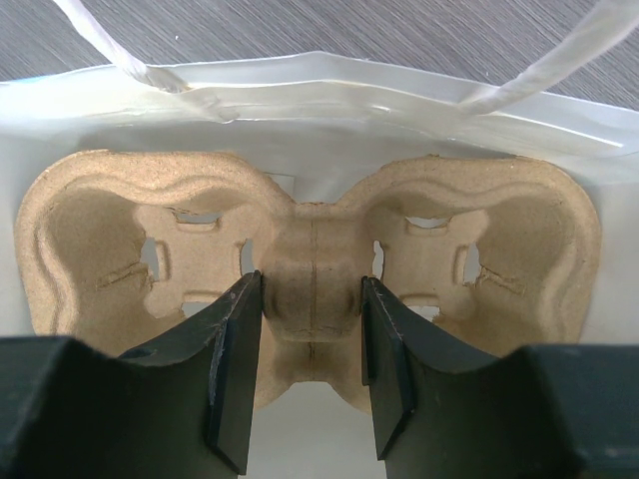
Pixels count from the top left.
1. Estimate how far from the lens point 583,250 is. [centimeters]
approximately 14.1 centimeters
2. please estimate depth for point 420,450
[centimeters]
approximately 6.6 centimeters
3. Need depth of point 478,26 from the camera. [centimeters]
approximately 31.8 centimeters
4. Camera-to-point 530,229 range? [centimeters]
approximately 15.4 centimeters
